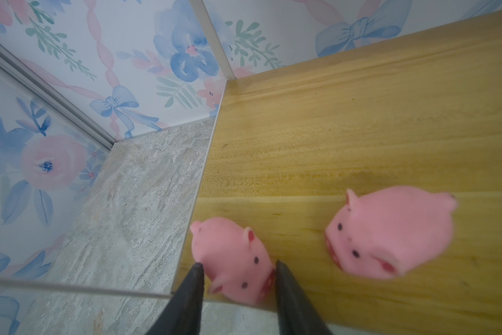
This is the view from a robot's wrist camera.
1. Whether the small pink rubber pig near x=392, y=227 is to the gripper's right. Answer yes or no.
Yes
